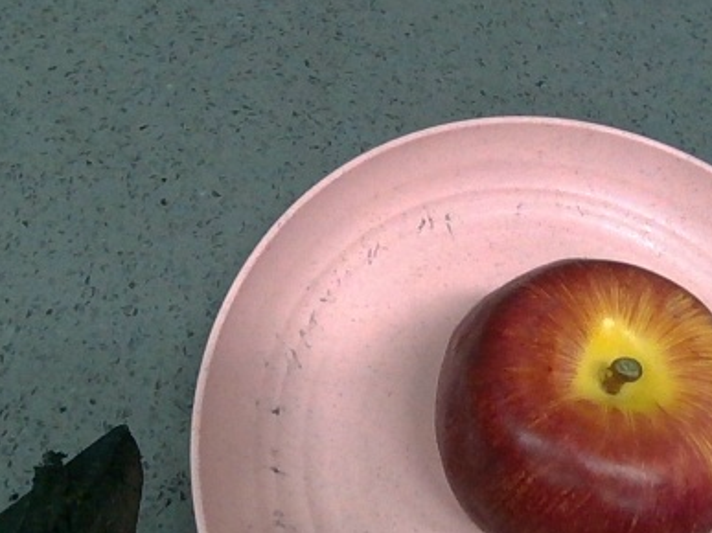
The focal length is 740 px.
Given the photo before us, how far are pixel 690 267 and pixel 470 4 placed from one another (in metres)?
0.156

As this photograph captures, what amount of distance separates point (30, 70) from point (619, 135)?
22.5cm

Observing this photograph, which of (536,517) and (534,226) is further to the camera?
(534,226)

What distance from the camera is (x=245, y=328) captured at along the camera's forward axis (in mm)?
219

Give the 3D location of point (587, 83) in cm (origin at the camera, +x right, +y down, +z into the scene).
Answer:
(10.0, -7.8, 31.9)

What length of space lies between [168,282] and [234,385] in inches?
2.23

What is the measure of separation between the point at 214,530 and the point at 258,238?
4.34 inches

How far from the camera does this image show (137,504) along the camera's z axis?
9.8 cm

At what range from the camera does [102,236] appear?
258mm

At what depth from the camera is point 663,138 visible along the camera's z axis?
308 millimetres

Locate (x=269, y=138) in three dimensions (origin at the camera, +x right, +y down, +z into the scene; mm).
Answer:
(-33, -49, 287)

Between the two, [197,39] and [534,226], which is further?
[197,39]

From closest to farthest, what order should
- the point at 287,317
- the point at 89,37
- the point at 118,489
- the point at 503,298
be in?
the point at 118,489
the point at 503,298
the point at 287,317
the point at 89,37

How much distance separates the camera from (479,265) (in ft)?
0.847

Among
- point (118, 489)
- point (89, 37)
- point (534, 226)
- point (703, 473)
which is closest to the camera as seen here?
point (118, 489)

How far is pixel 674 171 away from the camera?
26.3cm

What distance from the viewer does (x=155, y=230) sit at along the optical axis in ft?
0.858

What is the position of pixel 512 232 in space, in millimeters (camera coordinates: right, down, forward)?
(56, -12, 264)

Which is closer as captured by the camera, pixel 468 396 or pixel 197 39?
pixel 468 396

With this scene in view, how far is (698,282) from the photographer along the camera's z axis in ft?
0.859

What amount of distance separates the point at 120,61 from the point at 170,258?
0.311 feet

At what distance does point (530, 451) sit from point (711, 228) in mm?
146

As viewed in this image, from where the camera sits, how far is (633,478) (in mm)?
154
